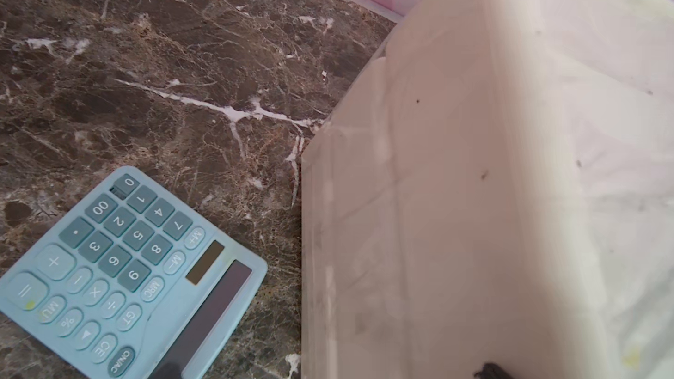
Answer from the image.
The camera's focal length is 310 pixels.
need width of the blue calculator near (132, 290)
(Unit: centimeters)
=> 13.5 cm.
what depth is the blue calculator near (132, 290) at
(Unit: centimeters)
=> 21.0 cm.
